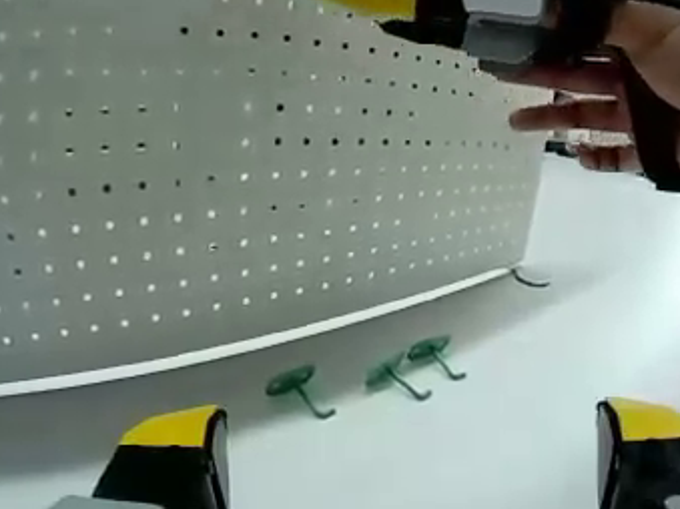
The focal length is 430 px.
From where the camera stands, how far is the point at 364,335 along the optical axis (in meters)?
0.404

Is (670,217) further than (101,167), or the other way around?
(670,217)

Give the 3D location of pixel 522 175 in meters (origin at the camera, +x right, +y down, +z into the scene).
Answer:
(0.230, -0.099, 0.495)

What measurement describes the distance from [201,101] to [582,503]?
0.372m

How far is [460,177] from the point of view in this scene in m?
0.432

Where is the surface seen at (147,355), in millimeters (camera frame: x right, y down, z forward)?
(-159, 84, 316)

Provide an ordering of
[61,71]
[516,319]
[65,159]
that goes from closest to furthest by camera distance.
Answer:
[61,71] < [65,159] < [516,319]

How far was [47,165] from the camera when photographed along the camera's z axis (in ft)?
0.744

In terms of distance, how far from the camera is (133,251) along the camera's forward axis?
282 millimetres

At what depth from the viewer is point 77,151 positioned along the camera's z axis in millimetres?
235

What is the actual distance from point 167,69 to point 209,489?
0.253 meters

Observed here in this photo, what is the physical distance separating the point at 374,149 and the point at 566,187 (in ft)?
3.408

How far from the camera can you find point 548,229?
2.438ft

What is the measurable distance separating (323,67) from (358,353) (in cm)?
24.5

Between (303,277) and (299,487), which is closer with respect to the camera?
(299,487)

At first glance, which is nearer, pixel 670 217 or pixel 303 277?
pixel 303 277

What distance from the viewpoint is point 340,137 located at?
337 millimetres

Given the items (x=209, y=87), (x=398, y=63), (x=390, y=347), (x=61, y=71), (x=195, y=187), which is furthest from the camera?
(x=390, y=347)

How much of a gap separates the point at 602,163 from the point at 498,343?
23.2cm

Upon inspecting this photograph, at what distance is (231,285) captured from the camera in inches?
13.25

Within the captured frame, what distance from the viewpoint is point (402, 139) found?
1.222ft

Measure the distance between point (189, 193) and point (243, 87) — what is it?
0.084m

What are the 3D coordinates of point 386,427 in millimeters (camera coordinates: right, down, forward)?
(30, 127, 291)
